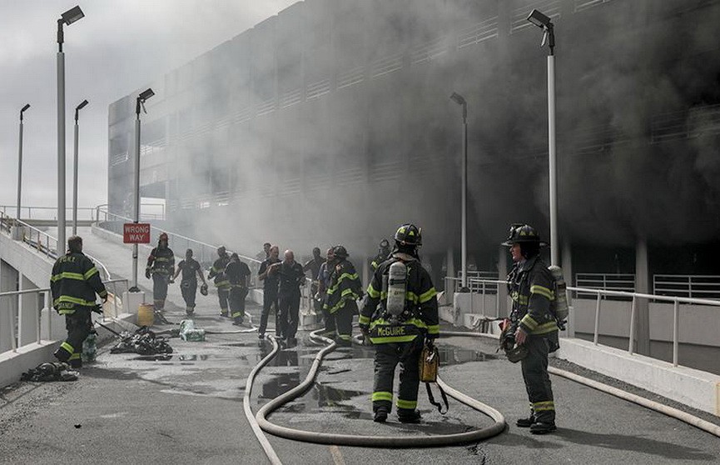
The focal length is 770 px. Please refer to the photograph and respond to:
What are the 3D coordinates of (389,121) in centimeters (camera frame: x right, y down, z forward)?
(90, -336, 2330)

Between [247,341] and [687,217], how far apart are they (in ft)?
33.0

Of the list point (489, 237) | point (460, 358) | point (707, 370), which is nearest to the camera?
point (460, 358)

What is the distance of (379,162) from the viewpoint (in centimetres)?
2420

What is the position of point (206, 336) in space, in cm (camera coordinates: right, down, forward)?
(-242, 164, 1220)

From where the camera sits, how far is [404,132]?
2262cm

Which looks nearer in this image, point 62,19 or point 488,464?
point 488,464

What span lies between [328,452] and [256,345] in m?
6.52

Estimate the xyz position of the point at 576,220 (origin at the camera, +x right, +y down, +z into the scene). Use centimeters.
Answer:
(517, -29, 1842)

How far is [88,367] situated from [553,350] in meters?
5.39

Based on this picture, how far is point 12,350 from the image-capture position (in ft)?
25.3

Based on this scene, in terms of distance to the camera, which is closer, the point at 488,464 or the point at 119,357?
the point at 488,464

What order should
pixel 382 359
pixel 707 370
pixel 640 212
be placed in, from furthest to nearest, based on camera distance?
pixel 640 212, pixel 707 370, pixel 382 359

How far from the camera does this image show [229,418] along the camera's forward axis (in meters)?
5.58

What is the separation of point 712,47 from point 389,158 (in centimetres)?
1068

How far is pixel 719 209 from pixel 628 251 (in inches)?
101

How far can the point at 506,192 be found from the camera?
1988cm

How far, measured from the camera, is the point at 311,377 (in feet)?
23.2

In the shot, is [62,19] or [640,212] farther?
[640,212]

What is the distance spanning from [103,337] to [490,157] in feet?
38.8

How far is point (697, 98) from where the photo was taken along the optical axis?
15.7 meters

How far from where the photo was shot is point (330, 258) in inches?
438

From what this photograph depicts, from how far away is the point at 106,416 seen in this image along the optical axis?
5.69m
